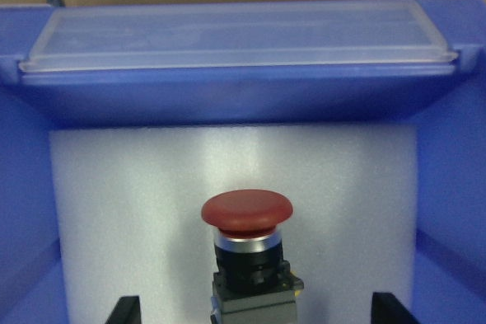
> vertical gripper-frame offset to the blue bin at (1, 241) in inches? Digits only. Count up as positive.
1.3
> vertical gripper-frame offset to the red button at (247, 241) in inches? Digits only. Positive means up.
1.1
> Need depth of the blue bin at (1, 241) from the camera. Measure in inches. Digits only.
5.4
> distance camera the red button at (247, 241)
Measure in inches. Digits only.
6.2
> What's the left-right separation from the fingertips to the blue bin at (1, 241) in inches? Digits only. Use signs: + is right.
-3.6
